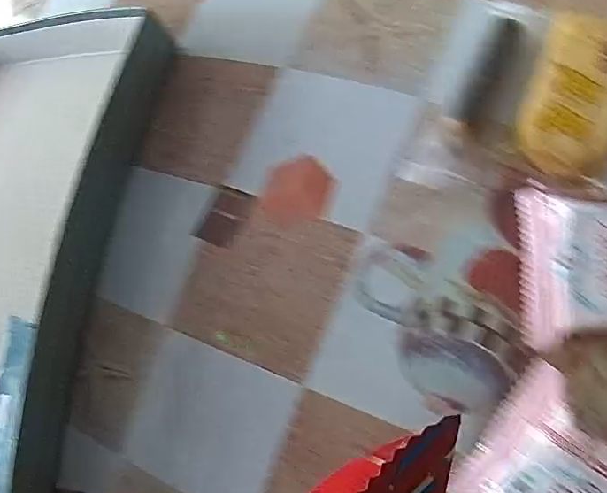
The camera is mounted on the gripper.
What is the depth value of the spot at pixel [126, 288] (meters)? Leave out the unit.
0.25
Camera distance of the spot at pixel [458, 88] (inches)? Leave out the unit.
9
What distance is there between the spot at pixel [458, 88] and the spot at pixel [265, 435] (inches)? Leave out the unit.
7
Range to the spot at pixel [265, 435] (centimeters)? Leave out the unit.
21
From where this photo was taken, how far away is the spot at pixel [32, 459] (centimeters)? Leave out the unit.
22
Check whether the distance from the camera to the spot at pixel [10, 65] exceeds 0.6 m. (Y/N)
N
